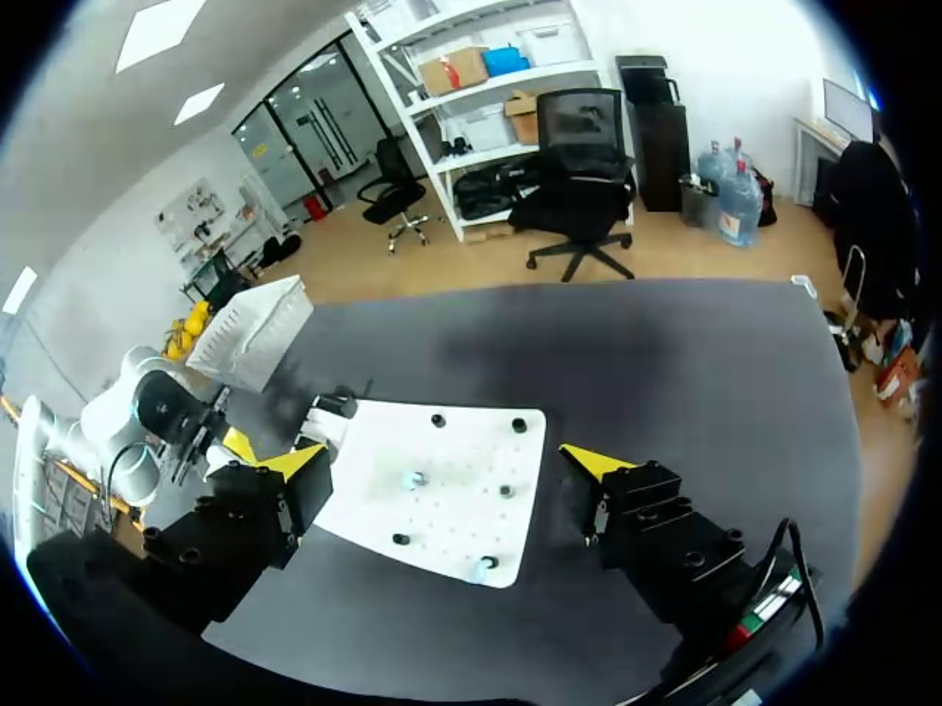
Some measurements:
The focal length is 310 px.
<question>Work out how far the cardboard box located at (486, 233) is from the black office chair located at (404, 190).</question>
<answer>~71.5 cm</answer>
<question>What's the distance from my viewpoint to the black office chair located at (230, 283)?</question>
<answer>~232.6 cm</answer>
